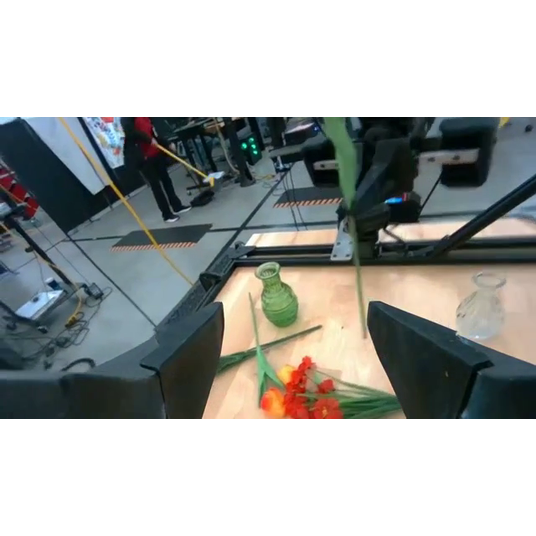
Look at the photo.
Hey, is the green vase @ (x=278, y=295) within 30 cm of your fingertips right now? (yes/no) No
